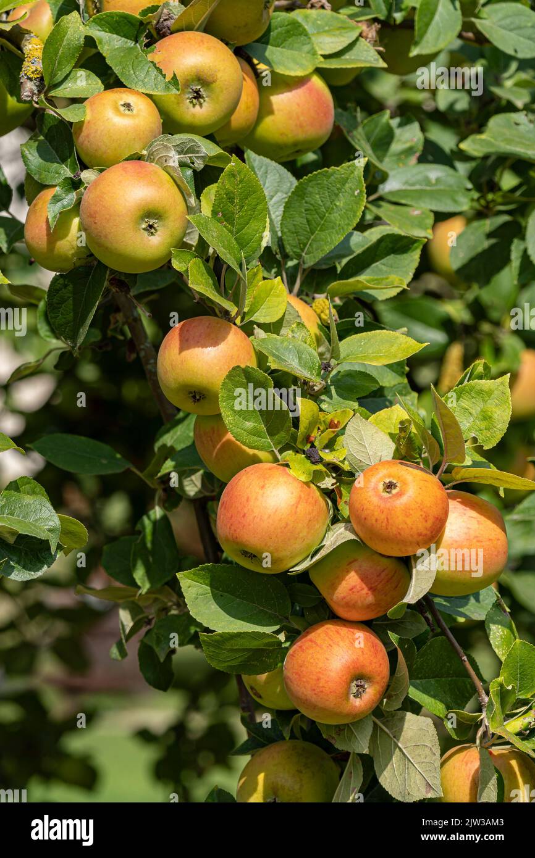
Query: how far away is the green leaf at column 235, row 598 from the camera in this shot
A rough figure will do.
Result: 85 centimeters
Query: Depth to the ripe apple at column 133, row 217, please. A rough figure will do.
Result: 84 centimeters
Query: Please give distance of the apple at column 270, row 518 from the ripe apple at column 133, row 217. A rough figure will do.
Result: 21 centimeters
Query: What is the true 3D distance from the green leaf at column 235, row 598 to the spot at pixel column 201, row 397? A rough figure will do.
Result: 13 centimeters
Query: How far back from the lens is the apple at column 270, row 518? A rough figure will do.
Result: 80 centimeters
Query: Does the spot at pixel column 164, row 15 sit beyond the 65 centimeters mark from the camera? Answer yes or no.
Result: Yes
Query: What's the camera's distance to the spot at pixel column 75, row 88? A rough figure will do.
Result: 90 centimeters
Query: So how far is the spot at pixel column 75, row 88 from the spot at pixel column 164, row 15? A rough figure will do.
Result: 8 centimeters
